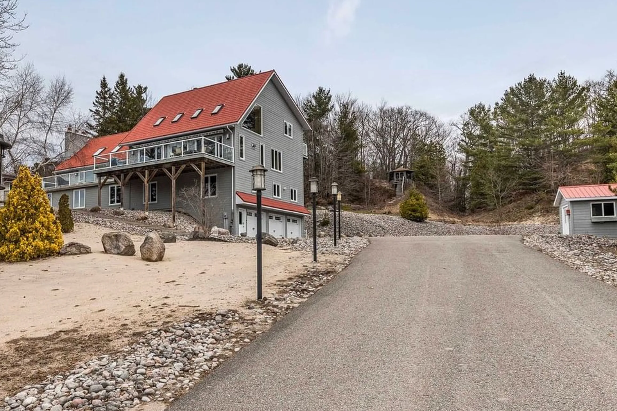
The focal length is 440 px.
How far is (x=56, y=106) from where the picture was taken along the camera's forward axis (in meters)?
25.1

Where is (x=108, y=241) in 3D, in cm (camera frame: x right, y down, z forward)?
(-582, 105, 1210)

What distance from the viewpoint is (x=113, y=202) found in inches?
991

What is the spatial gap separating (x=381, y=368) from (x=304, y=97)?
40.9 meters

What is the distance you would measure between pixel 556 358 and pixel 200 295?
208 inches

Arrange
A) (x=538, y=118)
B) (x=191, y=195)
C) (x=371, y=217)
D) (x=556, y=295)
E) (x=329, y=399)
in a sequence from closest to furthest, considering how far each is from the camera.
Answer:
(x=329, y=399) → (x=556, y=295) → (x=191, y=195) → (x=371, y=217) → (x=538, y=118)

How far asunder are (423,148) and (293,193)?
76.7ft

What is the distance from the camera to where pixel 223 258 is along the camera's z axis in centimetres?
1211

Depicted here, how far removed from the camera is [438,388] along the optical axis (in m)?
4.20

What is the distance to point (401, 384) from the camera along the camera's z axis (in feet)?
14.0

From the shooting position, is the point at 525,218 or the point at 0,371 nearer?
the point at 0,371

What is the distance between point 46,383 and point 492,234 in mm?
27378

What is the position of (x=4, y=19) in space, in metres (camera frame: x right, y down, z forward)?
(-11.59, -7.07, 14.74)

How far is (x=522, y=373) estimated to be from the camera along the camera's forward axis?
15.2ft

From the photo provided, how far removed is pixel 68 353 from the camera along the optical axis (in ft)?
15.8

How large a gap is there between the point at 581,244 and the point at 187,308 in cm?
1572

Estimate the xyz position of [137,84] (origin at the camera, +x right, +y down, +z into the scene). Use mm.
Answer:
(-17713, -12537, 42587)

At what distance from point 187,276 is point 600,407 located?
754 cm

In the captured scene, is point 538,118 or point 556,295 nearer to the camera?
point 556,295

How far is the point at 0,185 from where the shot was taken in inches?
117

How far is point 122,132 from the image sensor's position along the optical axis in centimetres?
3591

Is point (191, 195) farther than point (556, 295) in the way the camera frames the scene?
Yes

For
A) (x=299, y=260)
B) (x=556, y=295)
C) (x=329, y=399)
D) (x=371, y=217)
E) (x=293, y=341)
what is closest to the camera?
(x=329, y=399)
